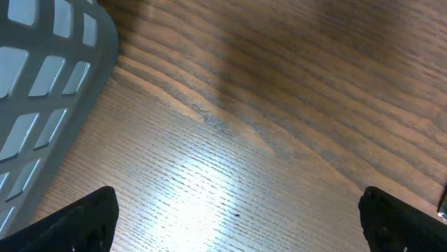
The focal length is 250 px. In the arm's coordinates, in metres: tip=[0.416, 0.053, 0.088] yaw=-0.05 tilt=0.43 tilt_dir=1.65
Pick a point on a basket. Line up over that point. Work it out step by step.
Basket: pixel (33, 74)
Where the gripper would land: (242, 153)
Offset right in the picture ≈ -0.092 m
Offset up in the picture ≈ 0.049 m
Picture right, in the arm's axes = (cos(yaw), sin(yaw)) = (cos(-0.05), sin(-0.05)) = (0.999, -0.050)
Picture up, in the arm's axes = (-sin(yaw), cos(yaw)) = (0.050, 0.999)
Move = offset right · picture right + offset up · picture up = -0.092 · (0.999, -0.050) + 0.049 · (0.050, 0.999) = (-0.089, 0.054) m
Goal = tip + move = (0.416, 0.053) + (-0.089, 0.054) = (0.327, 0.107) m
Distance to move = √((-0.089)² + 0.054²) = 0.104 m
Already lined up (within 0.02 m)? 0.104 ≥ 0.02, so no
